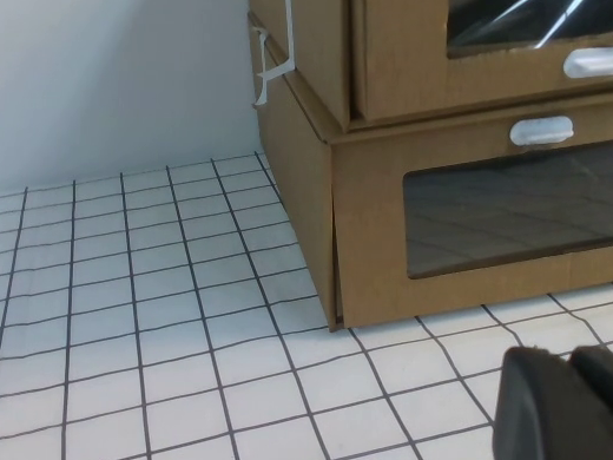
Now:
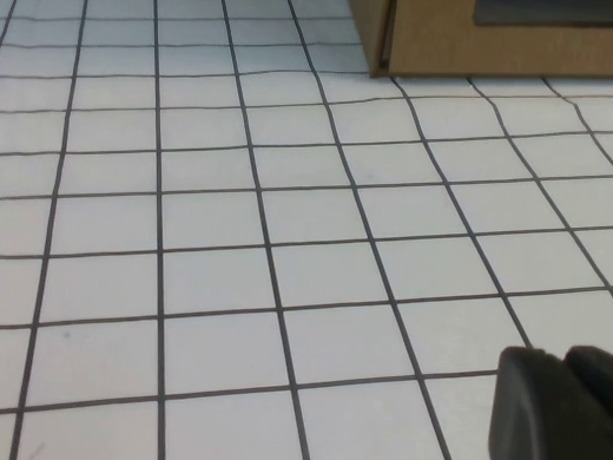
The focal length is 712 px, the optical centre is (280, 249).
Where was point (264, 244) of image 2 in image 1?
out of view
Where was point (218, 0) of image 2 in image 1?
[187, 270]
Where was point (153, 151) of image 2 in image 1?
[144, 455]
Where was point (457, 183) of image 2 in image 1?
[422, 440]
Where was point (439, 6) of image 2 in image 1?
[376, 271]
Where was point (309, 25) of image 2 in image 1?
[270, 282]
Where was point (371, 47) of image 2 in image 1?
[326, 306]
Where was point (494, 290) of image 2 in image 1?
out of view
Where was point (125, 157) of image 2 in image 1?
out of view
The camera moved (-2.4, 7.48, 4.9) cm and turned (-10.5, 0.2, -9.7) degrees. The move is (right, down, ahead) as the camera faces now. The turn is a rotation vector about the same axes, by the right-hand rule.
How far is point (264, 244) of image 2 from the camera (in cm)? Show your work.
In image 1: out of view, so can't triangulate
Estimated depth ≈ 31.1 cm
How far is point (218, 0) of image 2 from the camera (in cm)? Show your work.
In image 1: (187, 270)
Lens distortion: small
With the camera's turn undone = (187, 270) rotated by (10.5, -0.2, 9.7) degrees = (192, 123)
Shift in y = 123 − 0 = 123 px
Pixels from centre = 123 − 249 = -126 px
Depth = (focal length × move down − pixels from centre × move ahead) ÷ shift = (712 × 7.48 − (-126) × 4.9) ÷ 123 = (5325.76 − (-617.4)) ÷ 123 = 5943.16 ÷ 123 = 48.3 cm
